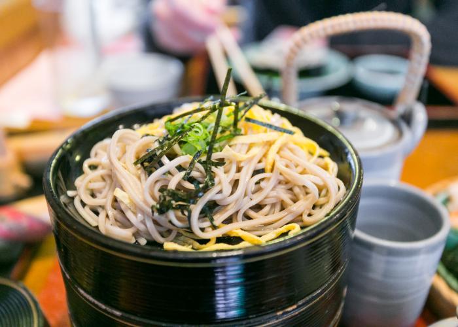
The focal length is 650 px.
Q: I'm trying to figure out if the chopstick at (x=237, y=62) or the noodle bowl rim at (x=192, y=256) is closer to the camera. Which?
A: That would be the noodle bowl rim.
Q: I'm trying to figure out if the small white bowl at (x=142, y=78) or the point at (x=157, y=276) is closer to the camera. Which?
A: That would be the point at (x=157, y=276).
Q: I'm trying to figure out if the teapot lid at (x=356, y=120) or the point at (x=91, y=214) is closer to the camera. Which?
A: That would be the point at (x=91, y=214).
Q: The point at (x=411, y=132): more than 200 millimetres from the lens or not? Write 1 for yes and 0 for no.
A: 1
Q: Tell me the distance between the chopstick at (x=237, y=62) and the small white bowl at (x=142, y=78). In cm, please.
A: About 15.2 centimetres.
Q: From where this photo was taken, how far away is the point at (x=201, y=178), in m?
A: Around 0.348 metres.
